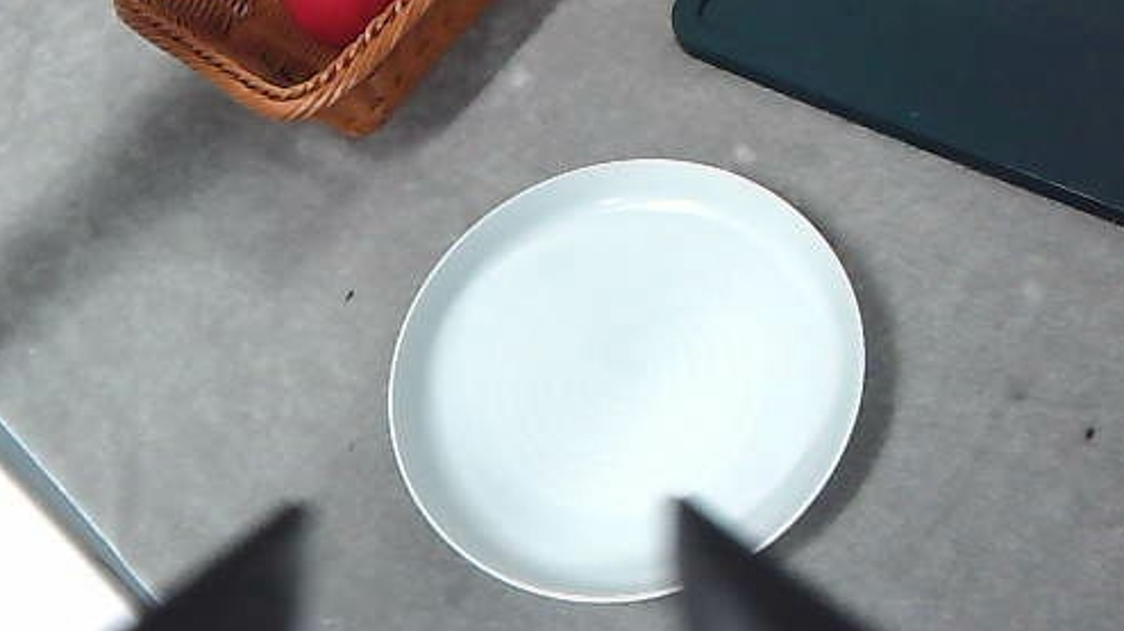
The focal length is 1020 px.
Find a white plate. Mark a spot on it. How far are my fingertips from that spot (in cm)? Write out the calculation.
Where the fingertips would meet: pixel (491, 531), depth ≈ 12.3 cm
White plate: pixel (639, 339), depth ≈ 40.8 cm
Ahead = object depth - fingertip depth = 40.8 - 12.3 = 28.5 cm
Right of the fingertips ≈ 6.1 cm
Down from the fingertips ≈ -0.8 cm
Distance = √(ahead² + right² + down²) = √(28.5² + 6.1² + (-0.8)²) = 29.2 cm
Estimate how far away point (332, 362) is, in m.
0.462
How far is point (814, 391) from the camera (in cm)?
37.0
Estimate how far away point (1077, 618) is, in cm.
31.4
